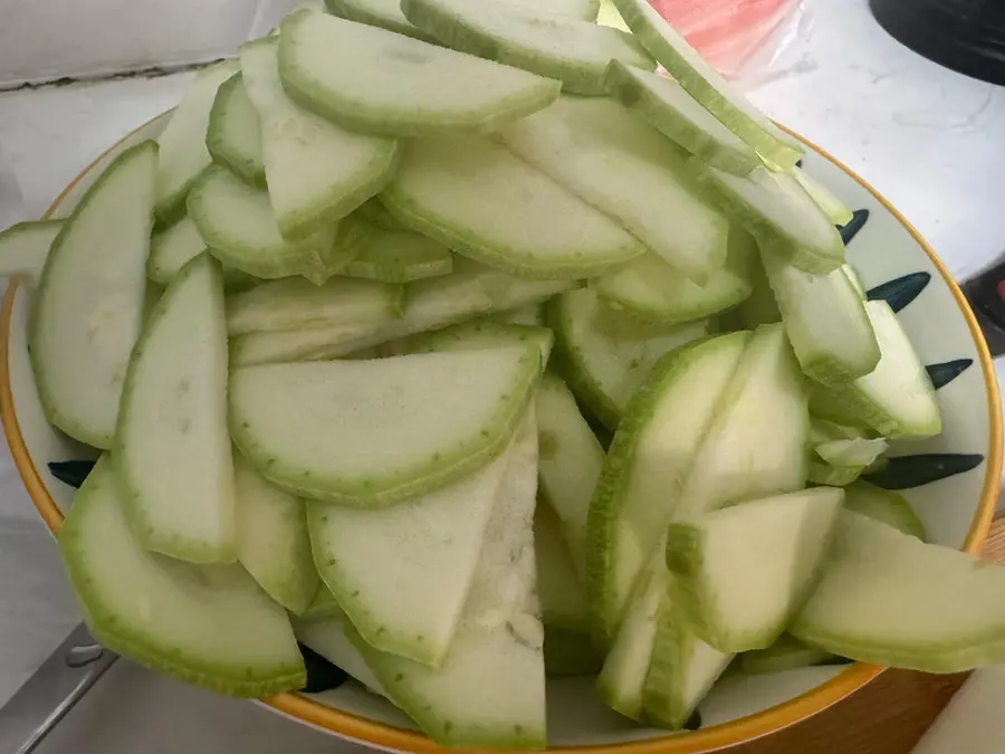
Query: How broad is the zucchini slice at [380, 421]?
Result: 1.2 in
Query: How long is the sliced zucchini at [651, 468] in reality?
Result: 2.8 in
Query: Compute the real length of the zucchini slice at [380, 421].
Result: 2.5 in
